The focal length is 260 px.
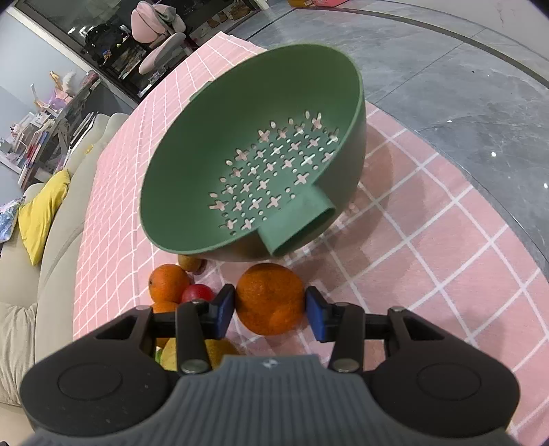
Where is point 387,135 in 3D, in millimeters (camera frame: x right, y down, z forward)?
(98, -80, 191)

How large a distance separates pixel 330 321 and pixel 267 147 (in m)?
0.209

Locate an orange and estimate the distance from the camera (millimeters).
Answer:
(269,298), 129 millimeters

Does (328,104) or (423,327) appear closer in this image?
(423,327)

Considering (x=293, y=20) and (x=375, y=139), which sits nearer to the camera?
(x=375, y=139)

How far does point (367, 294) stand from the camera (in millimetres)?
154

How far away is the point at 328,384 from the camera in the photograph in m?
0.049

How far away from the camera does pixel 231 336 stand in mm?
194

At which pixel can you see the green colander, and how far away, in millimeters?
[240, 154], 272 millimeters

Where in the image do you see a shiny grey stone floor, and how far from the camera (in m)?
(446, 69), 0.620 m

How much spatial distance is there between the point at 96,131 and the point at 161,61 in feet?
2.905

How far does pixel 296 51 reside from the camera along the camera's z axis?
17.8cm

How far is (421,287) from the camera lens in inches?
5.39

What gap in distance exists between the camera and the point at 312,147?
228 millimetres

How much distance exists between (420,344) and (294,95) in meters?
0.234

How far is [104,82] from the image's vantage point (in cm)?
183.6

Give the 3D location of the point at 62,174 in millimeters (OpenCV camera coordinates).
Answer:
(-1156, -314, 1052)

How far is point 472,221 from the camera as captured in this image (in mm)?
131

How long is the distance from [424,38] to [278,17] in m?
1.458

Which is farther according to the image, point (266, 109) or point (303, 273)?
point (266, 109)
